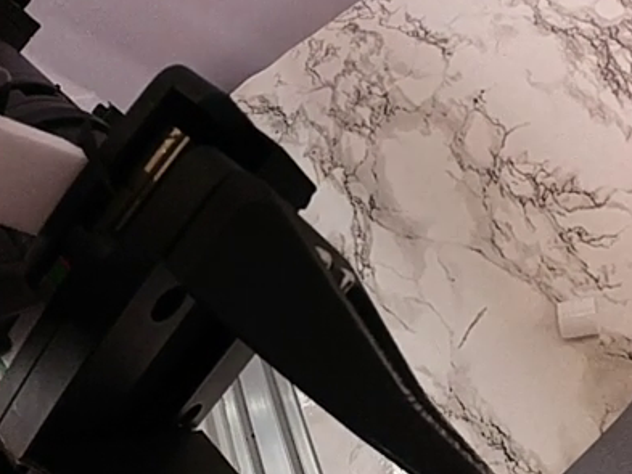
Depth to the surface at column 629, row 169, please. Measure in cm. 30.2
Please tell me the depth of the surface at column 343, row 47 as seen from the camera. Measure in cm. 54.5
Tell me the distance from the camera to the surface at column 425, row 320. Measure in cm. 33.2
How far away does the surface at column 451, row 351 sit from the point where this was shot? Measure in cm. 31.1
